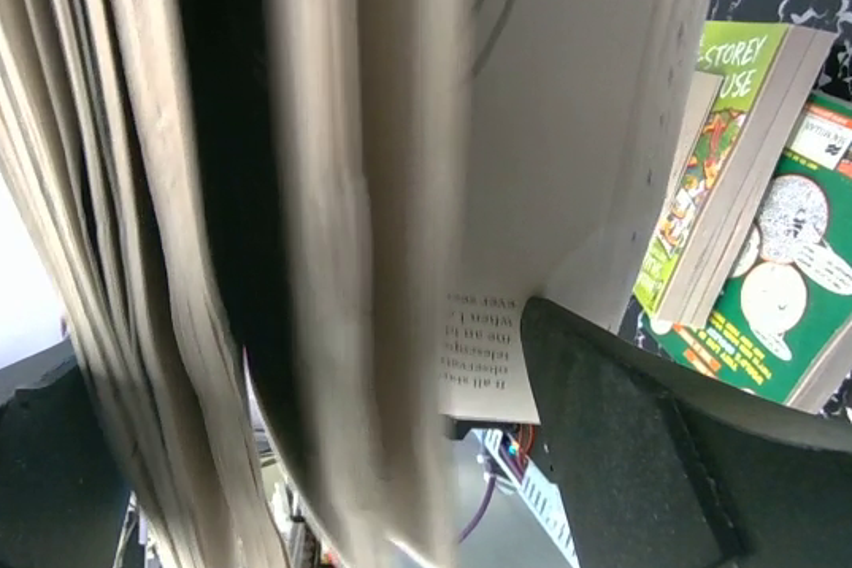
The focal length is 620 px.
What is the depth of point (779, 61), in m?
0.36
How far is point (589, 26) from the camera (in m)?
0.11
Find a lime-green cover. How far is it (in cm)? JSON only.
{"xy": [736, 53], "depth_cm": 40.1}
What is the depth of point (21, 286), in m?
0.81
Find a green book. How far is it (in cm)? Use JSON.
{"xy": [768, 64], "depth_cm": 36.3}
